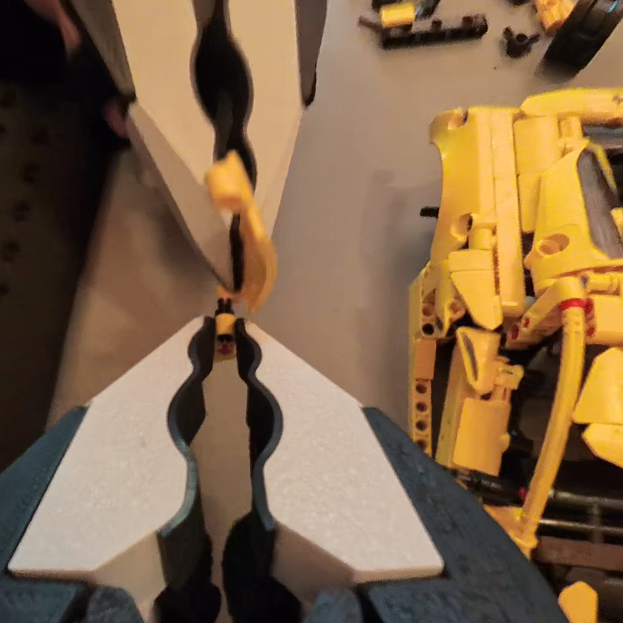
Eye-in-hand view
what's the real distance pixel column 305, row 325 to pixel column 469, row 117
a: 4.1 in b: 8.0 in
a
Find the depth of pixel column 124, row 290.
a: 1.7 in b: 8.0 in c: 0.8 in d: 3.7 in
b
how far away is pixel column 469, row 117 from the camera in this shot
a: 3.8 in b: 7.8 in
b
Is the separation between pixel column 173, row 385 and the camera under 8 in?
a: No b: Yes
b
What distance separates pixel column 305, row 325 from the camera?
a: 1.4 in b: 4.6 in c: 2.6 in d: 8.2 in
d
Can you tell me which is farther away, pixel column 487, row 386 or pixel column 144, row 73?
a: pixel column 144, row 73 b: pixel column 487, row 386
b
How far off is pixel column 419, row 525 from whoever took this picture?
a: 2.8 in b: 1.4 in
a
